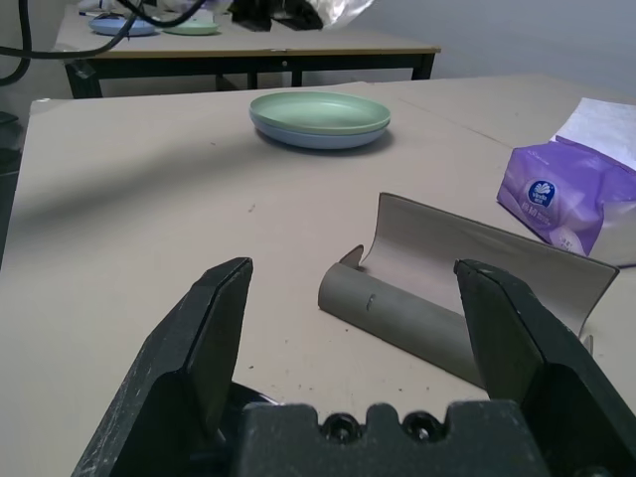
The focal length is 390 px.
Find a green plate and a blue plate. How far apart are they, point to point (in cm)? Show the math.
Green plate: pixel (308, 111), depth ≈ 57.2 cm
Blue plate: pixel (312, 141), depth ≈ 45.5 cm
Gap across the image ≈ 7.2 cm
Depth gap = 57.2 - 45.5 = 11.7 cm
Distance = sqrt(gap across the image^2 + depth gap^2) = sqrt(7.2^2 + 11.7^2) = 13.7 cm
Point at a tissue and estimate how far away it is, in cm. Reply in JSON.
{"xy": [568, 186], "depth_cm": 31.7}
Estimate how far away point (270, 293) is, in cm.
25.6
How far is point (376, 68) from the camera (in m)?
1.329
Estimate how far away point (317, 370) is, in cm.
20.9
